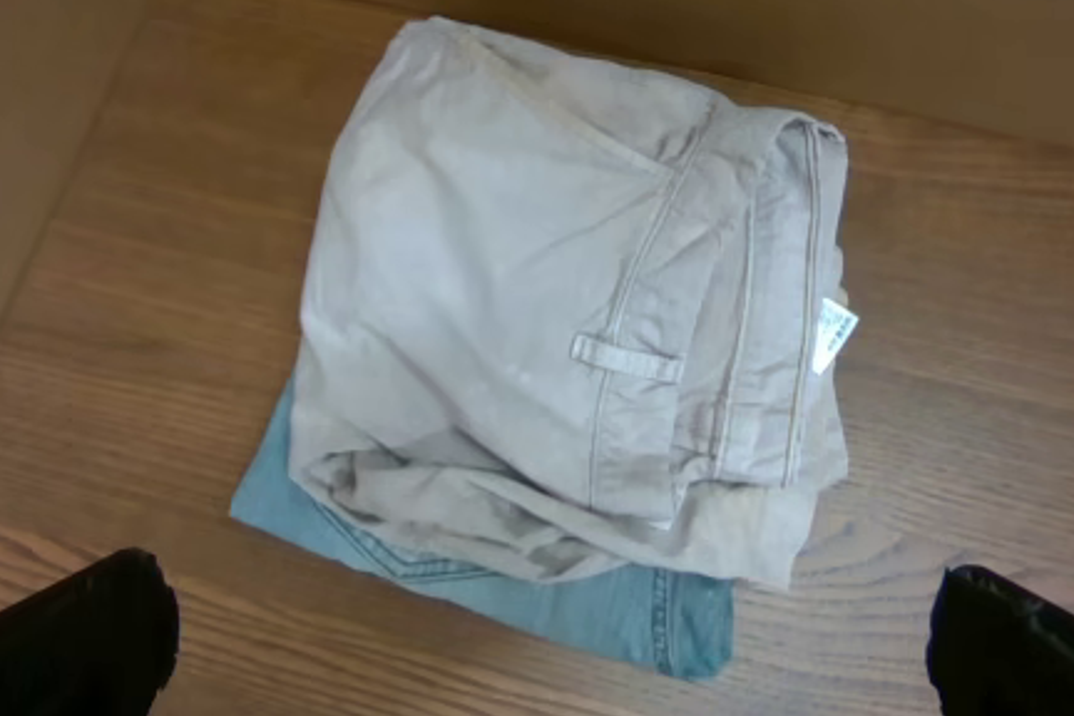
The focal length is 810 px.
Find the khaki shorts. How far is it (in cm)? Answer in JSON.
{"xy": [550, 309], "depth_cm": 40.1}
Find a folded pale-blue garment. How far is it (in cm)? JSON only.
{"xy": [498, 582], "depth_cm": 39.8}
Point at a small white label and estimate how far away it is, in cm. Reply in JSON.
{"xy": [836, 334], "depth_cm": 42.0}
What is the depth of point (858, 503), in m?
0.44
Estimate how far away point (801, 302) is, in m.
0.40
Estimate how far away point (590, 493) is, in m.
0.39
